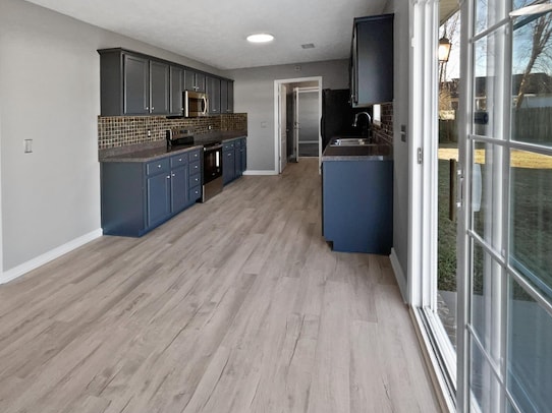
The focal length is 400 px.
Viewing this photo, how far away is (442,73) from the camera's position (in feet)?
8.55

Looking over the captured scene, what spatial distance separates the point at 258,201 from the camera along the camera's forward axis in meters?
6.04

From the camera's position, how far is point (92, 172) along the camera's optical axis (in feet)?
13.9

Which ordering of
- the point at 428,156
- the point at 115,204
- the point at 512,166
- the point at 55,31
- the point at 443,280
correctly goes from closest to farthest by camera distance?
the point at 512,166 → the point at 428,156 → the point at 443,280 → the point at 55,31 → the point at 115,204

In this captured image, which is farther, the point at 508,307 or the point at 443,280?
the point at 443,280

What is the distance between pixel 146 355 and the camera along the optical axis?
2120mm

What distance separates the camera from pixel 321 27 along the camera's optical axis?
15.6ft

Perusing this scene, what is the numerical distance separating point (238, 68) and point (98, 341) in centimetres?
698

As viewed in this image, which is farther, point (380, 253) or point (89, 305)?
point (380, 253)

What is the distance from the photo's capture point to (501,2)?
1097mm

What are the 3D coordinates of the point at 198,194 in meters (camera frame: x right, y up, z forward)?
(-1.13, 0.17, 5.84)

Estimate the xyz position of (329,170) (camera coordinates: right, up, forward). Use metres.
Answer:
(0.48, 0.33, 3.65)

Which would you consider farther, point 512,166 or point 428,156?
point 428,156

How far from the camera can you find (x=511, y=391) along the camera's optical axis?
1.11 meters

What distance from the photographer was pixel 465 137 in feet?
4.52

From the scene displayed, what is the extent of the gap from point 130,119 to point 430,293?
13.0ft

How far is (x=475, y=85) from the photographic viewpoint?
4.32ft

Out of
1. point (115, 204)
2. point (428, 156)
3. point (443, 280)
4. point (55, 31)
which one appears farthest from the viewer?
point (115, 204)

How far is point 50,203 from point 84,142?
759 mm

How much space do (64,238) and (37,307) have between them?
1.32m

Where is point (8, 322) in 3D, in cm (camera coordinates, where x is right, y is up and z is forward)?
(-164, -72, 248)

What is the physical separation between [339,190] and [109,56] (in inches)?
110

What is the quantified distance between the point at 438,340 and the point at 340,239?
1.62 meters
